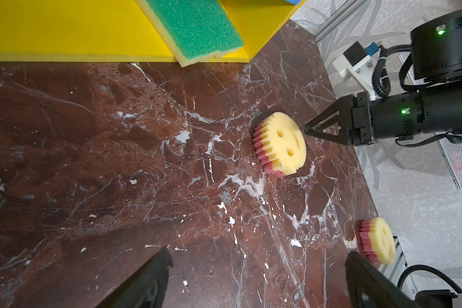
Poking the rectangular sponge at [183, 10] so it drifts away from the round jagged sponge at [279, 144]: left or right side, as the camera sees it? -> right
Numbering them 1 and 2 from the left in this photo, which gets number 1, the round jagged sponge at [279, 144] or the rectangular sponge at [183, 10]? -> the rectangular sponge
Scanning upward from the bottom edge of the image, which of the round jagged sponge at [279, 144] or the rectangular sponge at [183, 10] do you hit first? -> the round jagged sponge
